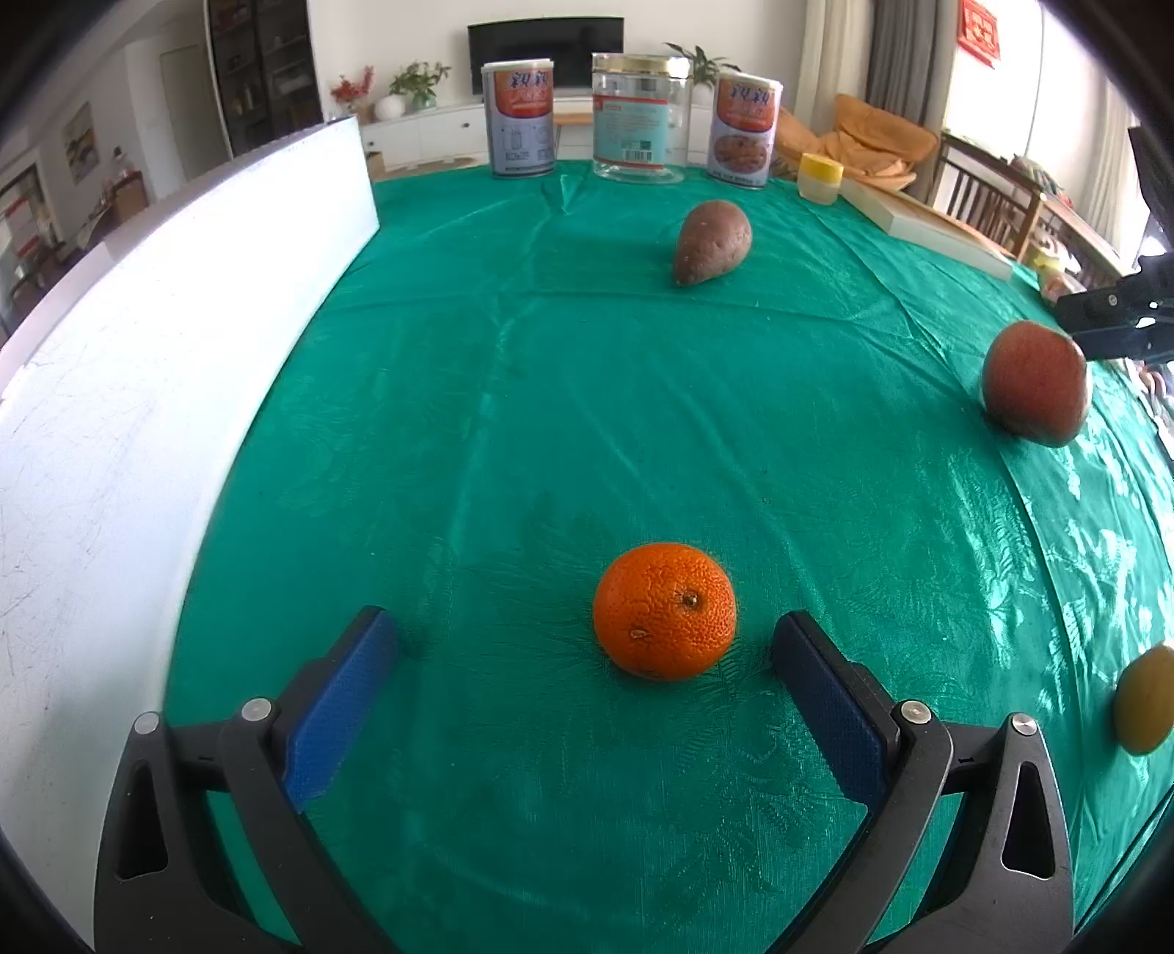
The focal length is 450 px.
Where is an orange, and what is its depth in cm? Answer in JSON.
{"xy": [665, 621], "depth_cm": 9.0}
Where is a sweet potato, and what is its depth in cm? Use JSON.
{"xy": [710, 241], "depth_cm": 19.5}
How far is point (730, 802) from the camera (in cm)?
8.3
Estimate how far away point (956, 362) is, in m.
0.190
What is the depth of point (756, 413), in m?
0.157
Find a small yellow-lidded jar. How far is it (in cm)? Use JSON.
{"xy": [820, 177], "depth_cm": 32.2}
